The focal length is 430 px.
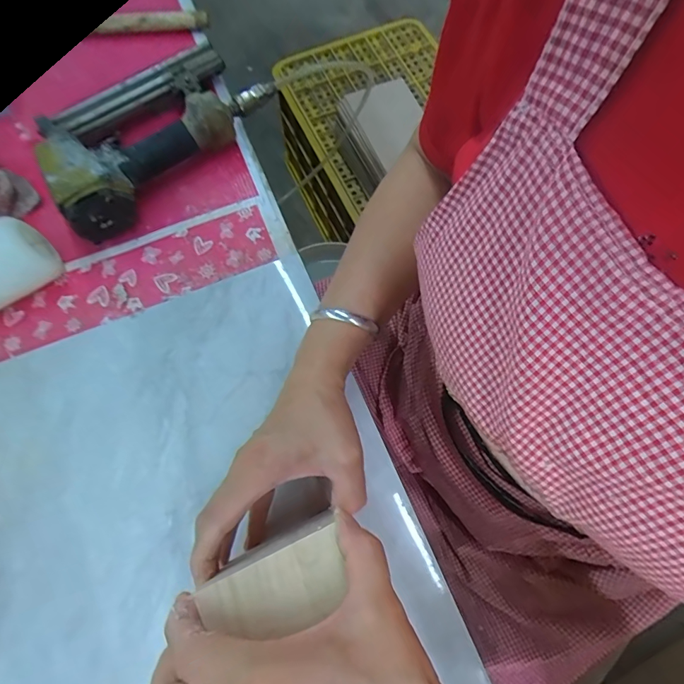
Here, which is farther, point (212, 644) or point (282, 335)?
point (282, 335)

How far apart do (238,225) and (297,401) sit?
230mm

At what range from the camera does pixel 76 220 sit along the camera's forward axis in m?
0.400

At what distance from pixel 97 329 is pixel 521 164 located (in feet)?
1.252

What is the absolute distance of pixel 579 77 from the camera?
0.161m

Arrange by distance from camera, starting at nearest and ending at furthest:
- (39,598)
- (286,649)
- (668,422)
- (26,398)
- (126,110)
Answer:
(668,422) < (286,649) < (39,598) < (26,398) < (126,110)

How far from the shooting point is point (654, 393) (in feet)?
0.544

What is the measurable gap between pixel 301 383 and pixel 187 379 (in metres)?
0.131

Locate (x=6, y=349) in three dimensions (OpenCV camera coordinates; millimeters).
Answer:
(-327, 7, 417)

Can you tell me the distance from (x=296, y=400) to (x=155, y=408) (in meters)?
0.154

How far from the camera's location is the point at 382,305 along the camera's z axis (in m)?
0.337

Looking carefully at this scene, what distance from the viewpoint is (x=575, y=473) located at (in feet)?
0.642

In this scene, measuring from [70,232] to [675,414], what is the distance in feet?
1.688

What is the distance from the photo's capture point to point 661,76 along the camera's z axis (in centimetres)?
14.1

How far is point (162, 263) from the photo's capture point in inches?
17.18

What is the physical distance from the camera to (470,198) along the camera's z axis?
216 millimetres

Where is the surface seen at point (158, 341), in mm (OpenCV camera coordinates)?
(-169, 0, 394)

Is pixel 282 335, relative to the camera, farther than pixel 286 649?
Yes

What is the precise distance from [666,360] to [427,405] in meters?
0.261

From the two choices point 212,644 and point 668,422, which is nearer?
point 668,422

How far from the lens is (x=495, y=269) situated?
8.08 inches

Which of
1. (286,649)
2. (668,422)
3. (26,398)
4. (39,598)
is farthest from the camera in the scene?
(26,398)

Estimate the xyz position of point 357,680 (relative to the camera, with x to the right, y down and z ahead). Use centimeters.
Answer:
(0.6, 14.1, 17.8)
